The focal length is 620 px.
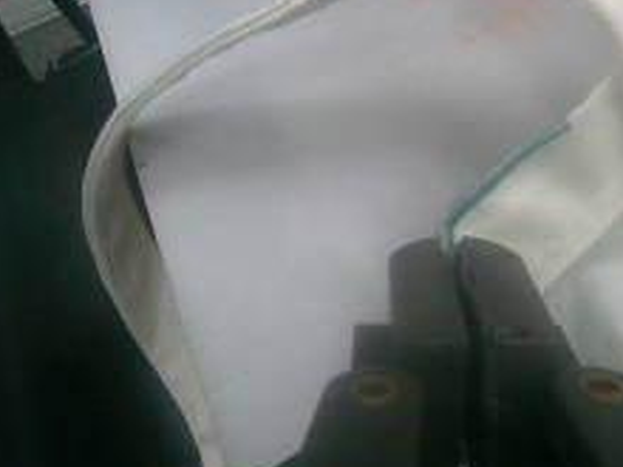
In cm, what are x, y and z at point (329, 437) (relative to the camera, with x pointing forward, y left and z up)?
(6.3, -0.2, -2.1)

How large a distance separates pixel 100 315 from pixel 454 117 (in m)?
0.148

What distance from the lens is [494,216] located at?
0.398ft

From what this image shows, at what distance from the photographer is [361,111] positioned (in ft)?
0.527

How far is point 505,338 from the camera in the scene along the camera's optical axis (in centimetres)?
7.6

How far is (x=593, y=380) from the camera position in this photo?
6.8 cm

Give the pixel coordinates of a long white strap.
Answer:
[137, 258]

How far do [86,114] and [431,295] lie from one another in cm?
22.9

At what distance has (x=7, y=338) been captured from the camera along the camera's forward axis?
22.9 cm

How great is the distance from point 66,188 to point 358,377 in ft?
0.711

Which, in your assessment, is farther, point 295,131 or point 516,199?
point 295,131

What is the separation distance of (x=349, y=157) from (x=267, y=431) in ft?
0.226

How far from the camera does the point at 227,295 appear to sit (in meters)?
0.149

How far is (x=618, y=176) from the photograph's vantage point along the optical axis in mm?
123

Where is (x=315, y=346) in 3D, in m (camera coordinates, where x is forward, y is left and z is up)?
(0.138, -0.001, -0.026)

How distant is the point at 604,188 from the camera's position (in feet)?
0.405

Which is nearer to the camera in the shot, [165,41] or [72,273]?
[165,41]

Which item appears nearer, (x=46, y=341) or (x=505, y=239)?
(x=505, y=239)
